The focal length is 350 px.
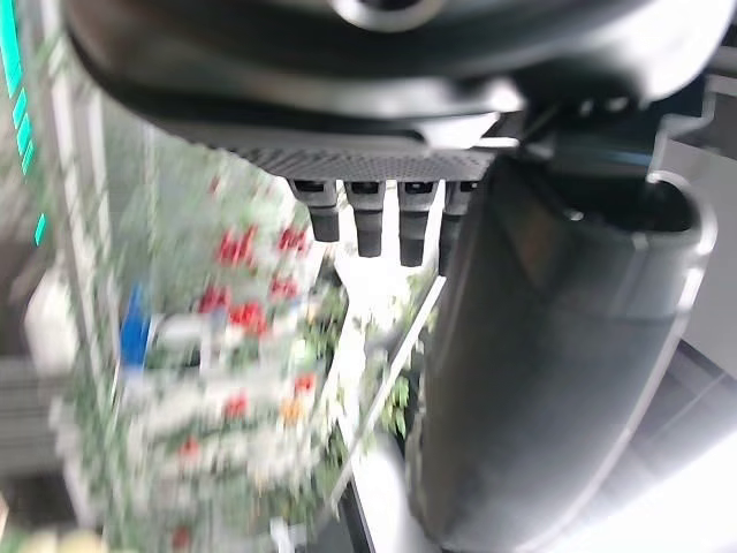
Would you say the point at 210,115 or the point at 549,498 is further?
the point at 549,498

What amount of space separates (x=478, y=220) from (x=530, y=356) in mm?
24

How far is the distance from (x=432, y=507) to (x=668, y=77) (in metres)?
0.10

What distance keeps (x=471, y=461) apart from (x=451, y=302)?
37 mm

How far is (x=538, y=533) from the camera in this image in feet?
0.28

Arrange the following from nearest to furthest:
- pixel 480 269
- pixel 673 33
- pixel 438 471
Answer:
pixel 673 33, pixel 480 269, pixel 438 471

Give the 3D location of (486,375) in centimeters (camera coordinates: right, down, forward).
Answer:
(1.9, 1.6, 6.6)

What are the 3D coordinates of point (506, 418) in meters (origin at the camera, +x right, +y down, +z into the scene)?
(0.023, 0.025, 0.067)

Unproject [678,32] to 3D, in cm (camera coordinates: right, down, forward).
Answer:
(3.2, -2.8, 3.8)

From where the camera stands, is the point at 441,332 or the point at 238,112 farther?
the point at 441,332

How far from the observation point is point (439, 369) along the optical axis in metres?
0.08

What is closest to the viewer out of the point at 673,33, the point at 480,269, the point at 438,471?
the point at 673,33

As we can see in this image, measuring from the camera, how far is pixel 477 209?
0.06 m

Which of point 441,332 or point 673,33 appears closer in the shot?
point 673,33

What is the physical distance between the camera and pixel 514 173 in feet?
0.18

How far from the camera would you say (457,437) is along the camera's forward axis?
7.7cm

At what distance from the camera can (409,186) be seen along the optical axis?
12.9 centimetres

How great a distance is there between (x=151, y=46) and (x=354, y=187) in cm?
9.6

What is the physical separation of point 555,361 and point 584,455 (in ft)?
0.09

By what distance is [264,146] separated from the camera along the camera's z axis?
6.0cm

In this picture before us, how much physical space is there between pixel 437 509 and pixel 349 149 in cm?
8.9

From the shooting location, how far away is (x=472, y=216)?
2.47 inches

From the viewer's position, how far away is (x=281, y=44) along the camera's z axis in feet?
0.14
